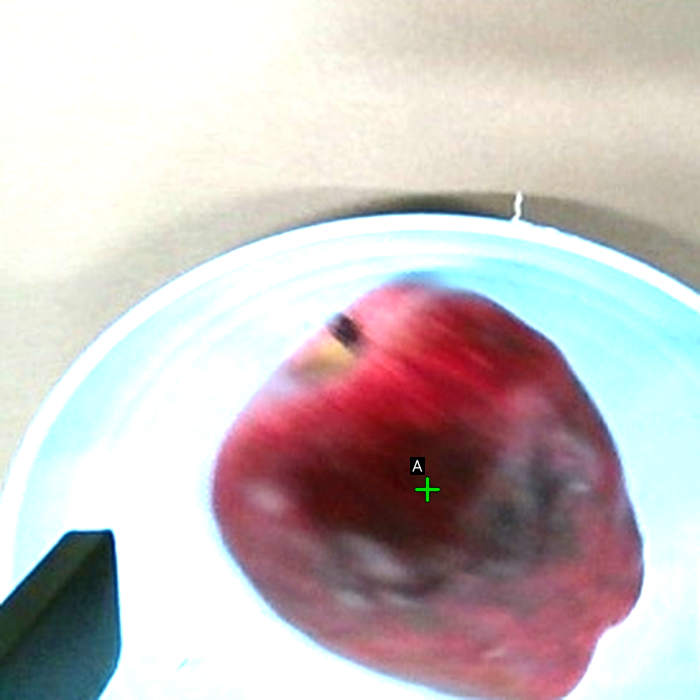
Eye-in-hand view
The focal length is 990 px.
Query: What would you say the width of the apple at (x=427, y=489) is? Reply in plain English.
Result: To fit around the apple at (x=427, y=489), the fingers should spread 0.094 meters.
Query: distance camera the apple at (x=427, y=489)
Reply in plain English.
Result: The camera sees the apple at (x=427, y=489) at a depth of 0.199 meters.
